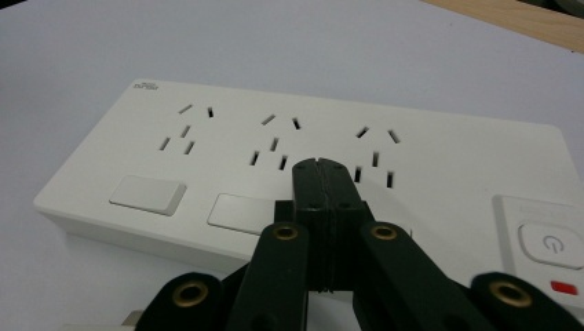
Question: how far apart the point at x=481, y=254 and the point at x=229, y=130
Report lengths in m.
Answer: 0.110 m

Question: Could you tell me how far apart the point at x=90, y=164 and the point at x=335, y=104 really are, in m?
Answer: 0.116 m

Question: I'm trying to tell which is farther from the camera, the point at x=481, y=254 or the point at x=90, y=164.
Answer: the point at x=90, y=164

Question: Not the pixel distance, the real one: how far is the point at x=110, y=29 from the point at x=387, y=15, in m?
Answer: 0.234 m

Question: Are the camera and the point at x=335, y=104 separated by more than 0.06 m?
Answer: yes

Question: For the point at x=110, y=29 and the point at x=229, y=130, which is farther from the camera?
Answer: the point at x=110, y=29

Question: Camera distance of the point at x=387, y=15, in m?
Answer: 0.239 m

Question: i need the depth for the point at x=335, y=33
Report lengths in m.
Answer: 0.227 m

